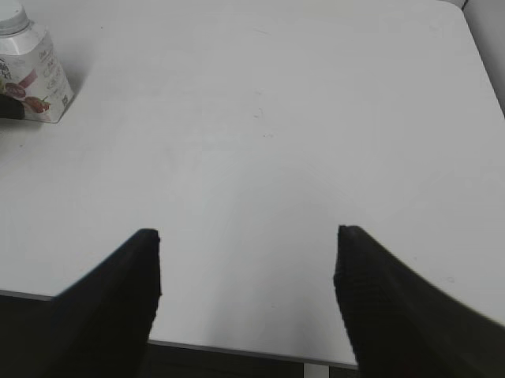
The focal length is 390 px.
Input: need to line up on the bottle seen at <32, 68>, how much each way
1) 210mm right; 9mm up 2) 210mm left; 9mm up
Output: 2)
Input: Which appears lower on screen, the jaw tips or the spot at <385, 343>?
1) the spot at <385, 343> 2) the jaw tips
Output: 1)
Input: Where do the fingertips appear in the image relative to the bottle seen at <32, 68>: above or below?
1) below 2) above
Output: 1)
